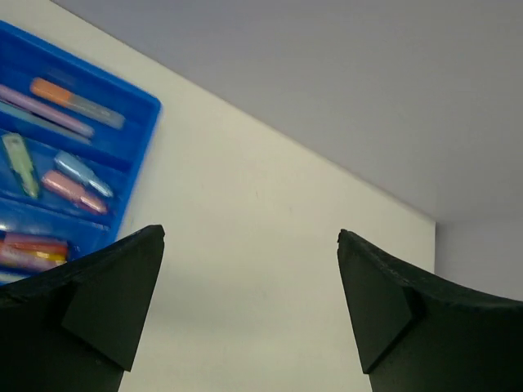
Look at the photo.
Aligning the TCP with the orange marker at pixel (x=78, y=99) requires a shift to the left.
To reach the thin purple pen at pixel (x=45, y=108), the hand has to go left.
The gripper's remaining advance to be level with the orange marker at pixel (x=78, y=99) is 29.8 centimetres.
